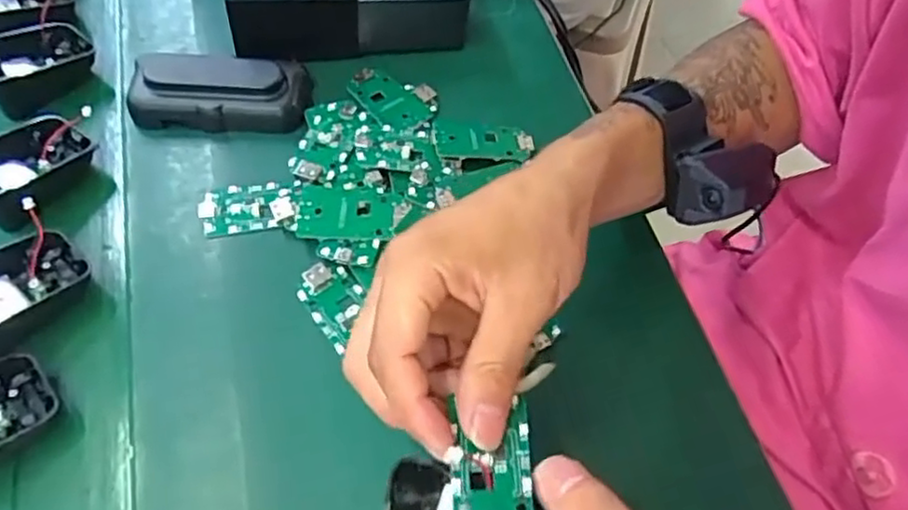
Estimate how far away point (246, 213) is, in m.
0.39
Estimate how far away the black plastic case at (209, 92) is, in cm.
42.6
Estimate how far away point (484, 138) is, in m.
0.42
